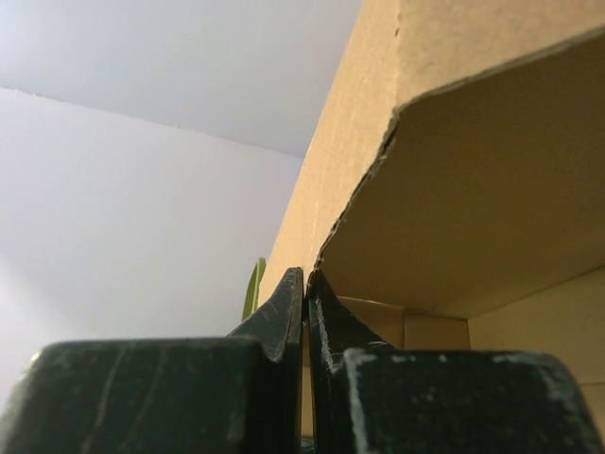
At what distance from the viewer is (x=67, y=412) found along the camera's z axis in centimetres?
3.0

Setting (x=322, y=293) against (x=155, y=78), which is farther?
(x=155, y=78)

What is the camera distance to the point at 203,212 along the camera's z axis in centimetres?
80.9

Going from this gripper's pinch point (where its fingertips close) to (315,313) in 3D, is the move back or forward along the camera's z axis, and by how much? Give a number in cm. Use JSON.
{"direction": "back", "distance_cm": 5.2}

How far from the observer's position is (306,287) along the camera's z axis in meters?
0.121

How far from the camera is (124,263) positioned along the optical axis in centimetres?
74.3

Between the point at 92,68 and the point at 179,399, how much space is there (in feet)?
2.740

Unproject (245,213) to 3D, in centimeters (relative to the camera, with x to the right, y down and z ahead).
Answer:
(-14.4, -4.4, 83.1)

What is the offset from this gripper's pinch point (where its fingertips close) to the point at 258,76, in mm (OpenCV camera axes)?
(-90, -297, 512)

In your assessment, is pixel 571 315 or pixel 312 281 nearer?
pixel 312 281

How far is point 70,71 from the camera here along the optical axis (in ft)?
2.318

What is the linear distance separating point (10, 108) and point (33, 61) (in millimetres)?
148

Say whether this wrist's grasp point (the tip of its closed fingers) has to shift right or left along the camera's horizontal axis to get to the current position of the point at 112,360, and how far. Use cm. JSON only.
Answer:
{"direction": "left", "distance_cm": 1.6}

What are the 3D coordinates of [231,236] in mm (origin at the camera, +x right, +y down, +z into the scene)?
(-171, 9, 809)

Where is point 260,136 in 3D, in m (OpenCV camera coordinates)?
(-0.112, -0.217, 0.841)

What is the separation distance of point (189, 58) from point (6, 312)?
567 millimetres

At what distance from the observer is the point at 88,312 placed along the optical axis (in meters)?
0.704

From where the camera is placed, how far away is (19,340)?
0.664 meters

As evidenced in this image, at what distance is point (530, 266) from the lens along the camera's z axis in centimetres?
19.9

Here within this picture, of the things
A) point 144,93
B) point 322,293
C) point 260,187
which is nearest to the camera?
point 322,293

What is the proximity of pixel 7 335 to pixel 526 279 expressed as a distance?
82.2 centimetres

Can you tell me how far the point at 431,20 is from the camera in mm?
75

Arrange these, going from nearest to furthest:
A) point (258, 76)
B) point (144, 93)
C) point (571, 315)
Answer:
point (571, 315) → point (258, 76) → point (144, 93)

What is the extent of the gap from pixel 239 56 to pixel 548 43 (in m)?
0.637

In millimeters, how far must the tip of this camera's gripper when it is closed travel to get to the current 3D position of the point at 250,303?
577

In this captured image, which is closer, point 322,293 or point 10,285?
point 322,293

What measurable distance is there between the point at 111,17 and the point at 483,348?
28.47 inches
